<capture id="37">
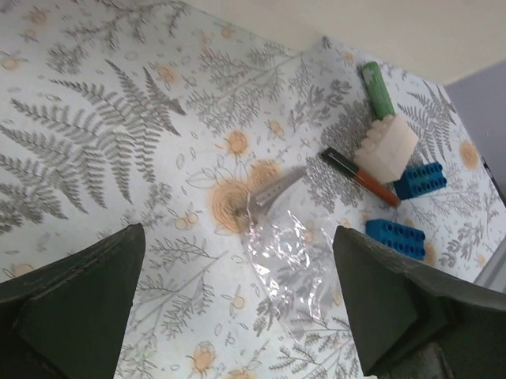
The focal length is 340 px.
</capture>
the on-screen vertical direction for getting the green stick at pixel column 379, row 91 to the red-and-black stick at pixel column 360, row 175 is down
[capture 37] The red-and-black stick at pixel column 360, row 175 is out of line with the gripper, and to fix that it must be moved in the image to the left.
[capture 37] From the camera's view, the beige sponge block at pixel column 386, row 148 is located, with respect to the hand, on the right.
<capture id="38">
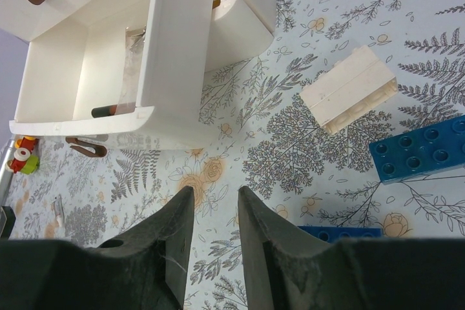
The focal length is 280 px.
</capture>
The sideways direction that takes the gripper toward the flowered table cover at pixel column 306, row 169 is right.
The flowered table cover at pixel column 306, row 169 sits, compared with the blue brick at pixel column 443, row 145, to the left in the photo.
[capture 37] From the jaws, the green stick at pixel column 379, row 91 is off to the right as seen in the photo.
